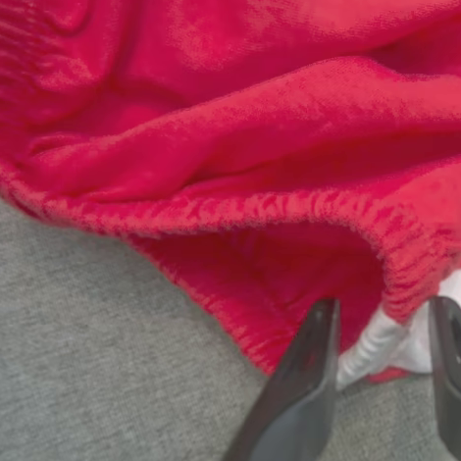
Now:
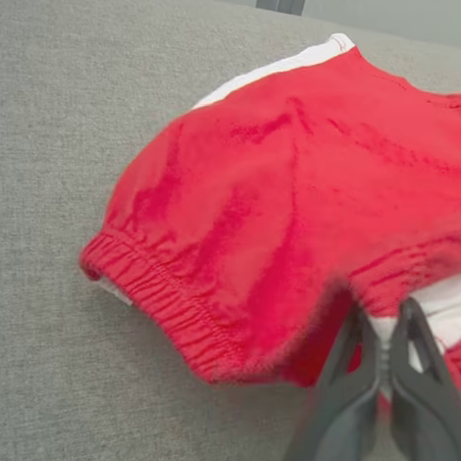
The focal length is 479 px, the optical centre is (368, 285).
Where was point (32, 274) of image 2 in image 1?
out of view
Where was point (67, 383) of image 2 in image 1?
[5, 364]
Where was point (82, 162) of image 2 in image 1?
out of view
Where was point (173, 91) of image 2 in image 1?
out of view
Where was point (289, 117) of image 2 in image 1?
out of view
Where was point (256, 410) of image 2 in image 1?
hidden
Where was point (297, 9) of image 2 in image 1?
out of view
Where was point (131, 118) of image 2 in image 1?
out of view
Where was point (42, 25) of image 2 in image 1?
out of view
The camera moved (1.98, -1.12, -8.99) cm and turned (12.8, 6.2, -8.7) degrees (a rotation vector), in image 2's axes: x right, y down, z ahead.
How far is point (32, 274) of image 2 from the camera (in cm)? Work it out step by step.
In image 1: out of view, so can't triangulate
Estimated depth ≈ 19.8 cm
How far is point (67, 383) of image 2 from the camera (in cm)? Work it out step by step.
In image 1: (5, 364)
Lens distortion: too large to triangulate
Estimated depth ≈ 18.0 cm
